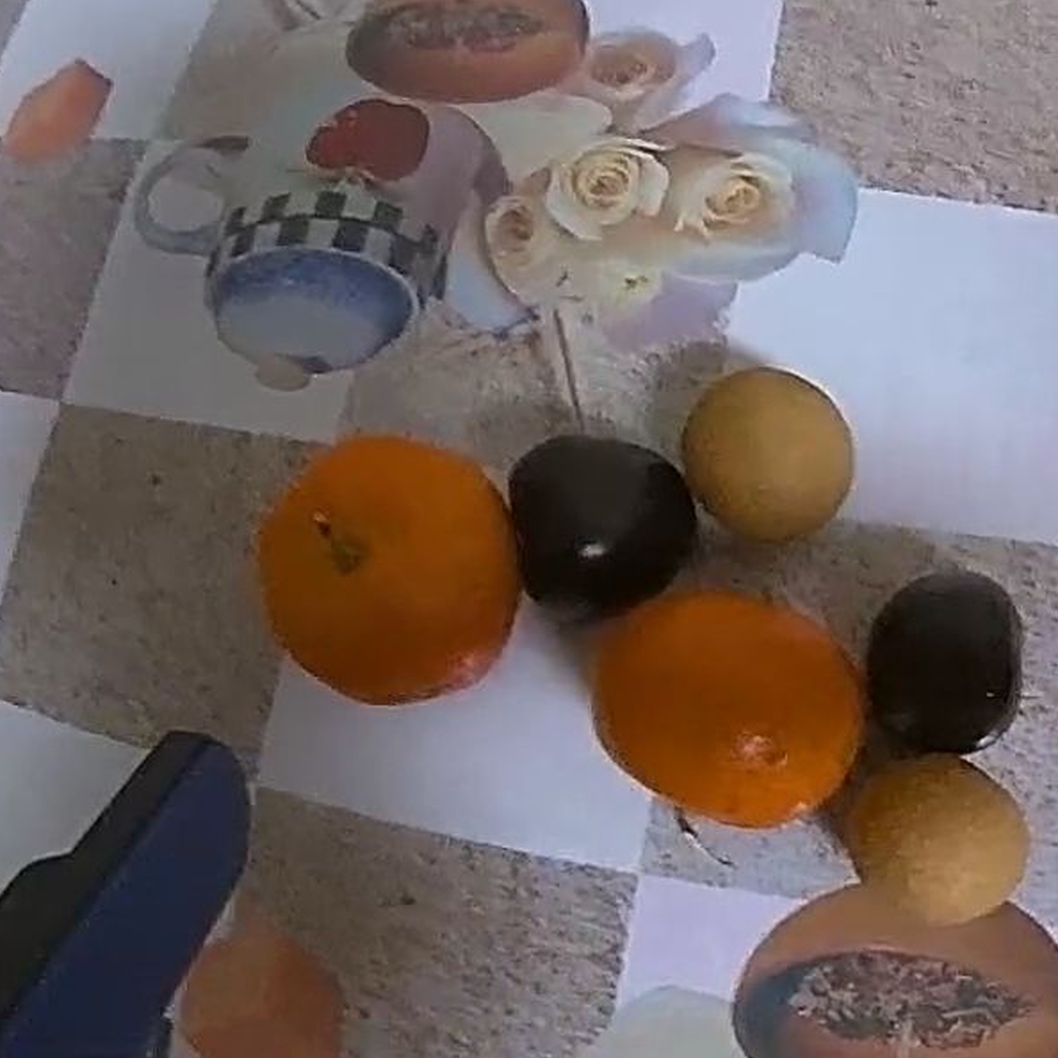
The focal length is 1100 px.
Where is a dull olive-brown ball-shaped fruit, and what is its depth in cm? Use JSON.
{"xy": [766, 447], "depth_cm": 16.0}
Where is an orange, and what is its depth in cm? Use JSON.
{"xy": [727, 706], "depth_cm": 13.7}
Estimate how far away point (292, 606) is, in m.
0.15
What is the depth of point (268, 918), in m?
0.16
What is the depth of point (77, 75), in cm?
22.5
